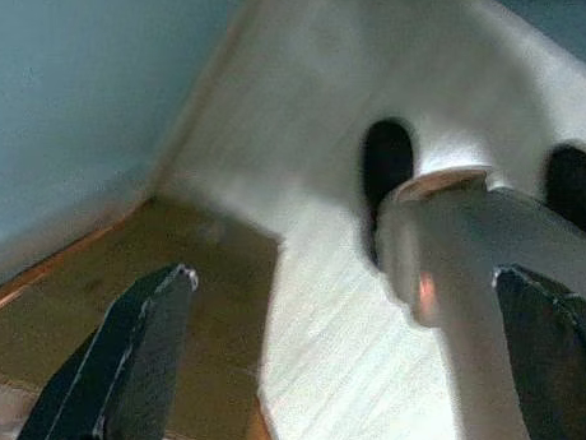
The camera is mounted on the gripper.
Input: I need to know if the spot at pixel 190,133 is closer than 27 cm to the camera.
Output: No.
